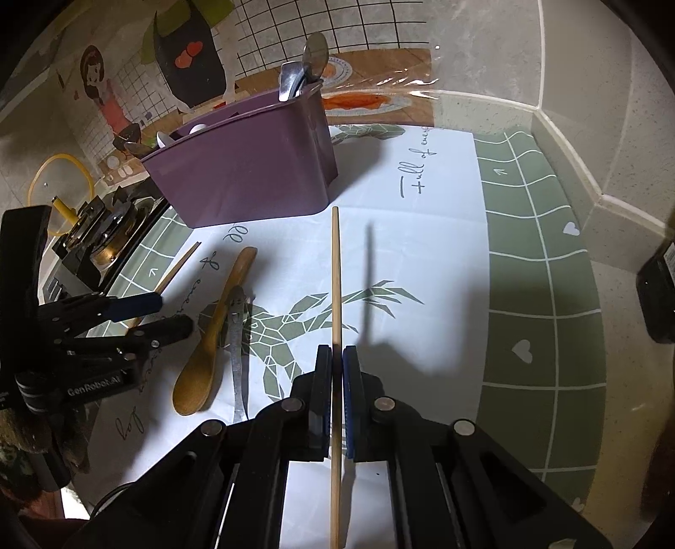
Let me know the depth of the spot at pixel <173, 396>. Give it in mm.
Depth: 141 millimetres.

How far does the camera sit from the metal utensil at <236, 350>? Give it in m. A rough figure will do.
That's 0.17 metres.

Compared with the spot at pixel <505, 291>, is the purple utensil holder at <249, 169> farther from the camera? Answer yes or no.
Yes.

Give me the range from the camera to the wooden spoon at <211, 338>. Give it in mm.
168 millimetres.

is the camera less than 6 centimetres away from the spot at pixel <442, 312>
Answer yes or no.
No.

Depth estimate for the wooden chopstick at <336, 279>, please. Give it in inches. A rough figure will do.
Looks like 6 inches.

